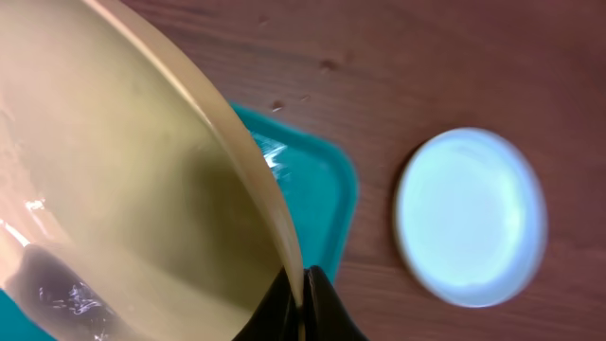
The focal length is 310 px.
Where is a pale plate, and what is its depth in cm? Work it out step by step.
Pixel: (472, 218)
Endpoints: (470, 128), (470, 306)
Span in the image = 306 − 128 = 178 px
Physical span ≈ 19.5 cm
Distance from the camera = focal length × physical span / span in the image = 310 × 19.5 / 178 = 34.0 cm
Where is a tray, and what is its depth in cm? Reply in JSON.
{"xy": [312, 169], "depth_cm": 30.9}
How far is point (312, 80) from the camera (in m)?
0.323
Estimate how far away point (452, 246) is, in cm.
33.8
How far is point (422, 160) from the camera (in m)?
0.334
